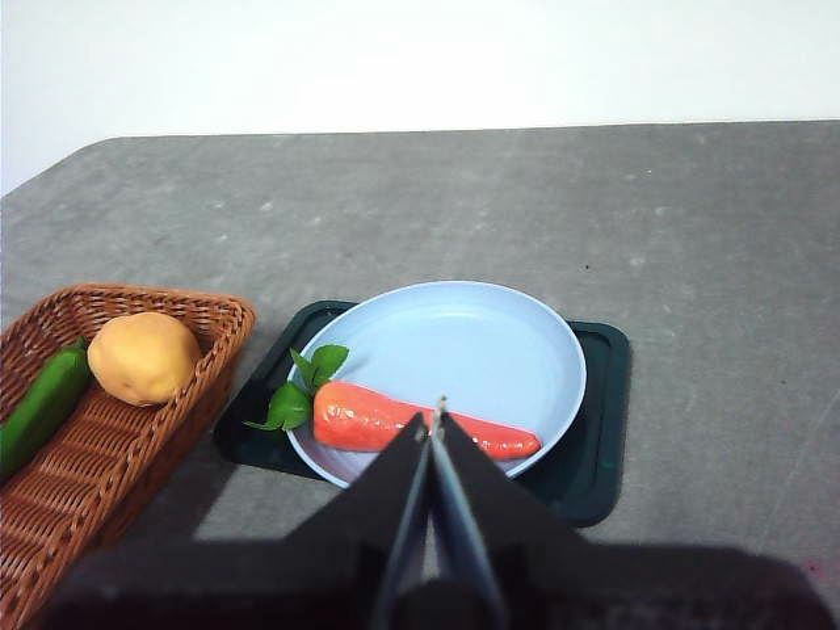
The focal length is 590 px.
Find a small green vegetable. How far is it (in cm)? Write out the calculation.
Pixel: (50, 399)
Endpoints: (24, 398), (60, 423)
Size in the image = √((60 - 24)² + (423 - 398)²) = 44 px
Real size ≈ 2.9 cm
Depth = focal length × real size / size in the image = 590 × 2.9 / 44 = 38.9 cm
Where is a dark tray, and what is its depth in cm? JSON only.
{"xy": [575, 478], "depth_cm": 34.2}
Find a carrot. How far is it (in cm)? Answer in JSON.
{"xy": [357, 419], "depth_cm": 35.3}
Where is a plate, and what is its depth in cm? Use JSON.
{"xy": [479, 344], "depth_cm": 43.2}
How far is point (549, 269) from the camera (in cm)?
50.8
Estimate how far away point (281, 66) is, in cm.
78.4
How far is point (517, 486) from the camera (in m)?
0.095
